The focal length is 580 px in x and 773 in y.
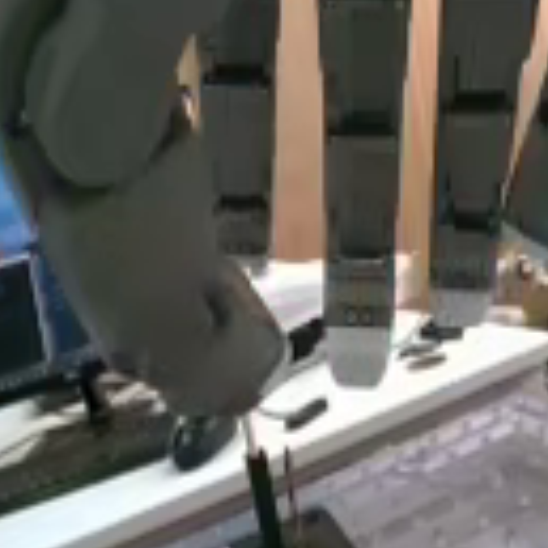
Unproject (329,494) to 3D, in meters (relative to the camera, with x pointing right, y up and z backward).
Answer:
(0.034, -0.104, -0.356)

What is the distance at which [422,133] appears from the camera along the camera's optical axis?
275.7 cm

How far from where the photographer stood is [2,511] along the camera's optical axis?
75.8 cm

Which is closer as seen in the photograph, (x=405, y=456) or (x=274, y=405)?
(x=405, y=456)

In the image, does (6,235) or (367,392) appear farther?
(6,235)

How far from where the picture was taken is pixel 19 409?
1354 millimetres

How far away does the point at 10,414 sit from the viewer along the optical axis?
52.69 inches

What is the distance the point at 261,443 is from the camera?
70.7 cm

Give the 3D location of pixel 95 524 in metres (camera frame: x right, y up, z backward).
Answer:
(-0.191, -0.203, -0.629)

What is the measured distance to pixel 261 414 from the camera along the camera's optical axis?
2.694ft

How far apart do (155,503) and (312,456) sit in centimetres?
17.8

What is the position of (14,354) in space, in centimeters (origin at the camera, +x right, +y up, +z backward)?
(-41.6, -10.0, -97.1)

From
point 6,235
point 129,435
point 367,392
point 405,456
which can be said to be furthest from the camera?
point 6,235

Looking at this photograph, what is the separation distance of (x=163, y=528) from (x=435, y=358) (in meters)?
0.408

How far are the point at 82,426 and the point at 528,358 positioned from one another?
72.0 centimetres

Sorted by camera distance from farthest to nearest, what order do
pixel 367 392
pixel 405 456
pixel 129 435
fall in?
pixel 129 435 → pixel 367 392 → pixel 405 456

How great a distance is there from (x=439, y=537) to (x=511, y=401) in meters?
0.154

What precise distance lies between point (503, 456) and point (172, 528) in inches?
16.82

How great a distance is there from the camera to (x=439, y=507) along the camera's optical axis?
0.979 feet

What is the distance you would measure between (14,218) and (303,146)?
67.13 inches

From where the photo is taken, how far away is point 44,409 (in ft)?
4.095

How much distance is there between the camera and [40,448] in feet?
3.181
